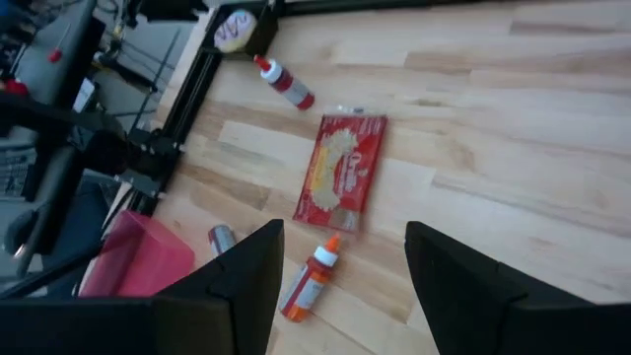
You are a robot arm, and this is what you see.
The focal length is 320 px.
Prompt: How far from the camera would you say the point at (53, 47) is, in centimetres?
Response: 95 cm

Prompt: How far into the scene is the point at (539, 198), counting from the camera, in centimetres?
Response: 31 cm

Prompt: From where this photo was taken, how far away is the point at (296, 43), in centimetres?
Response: 58 cm

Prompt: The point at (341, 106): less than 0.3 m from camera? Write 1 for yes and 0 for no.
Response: 0

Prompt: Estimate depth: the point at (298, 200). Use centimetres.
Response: 47 cm

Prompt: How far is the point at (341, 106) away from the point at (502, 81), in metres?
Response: 0.21 m

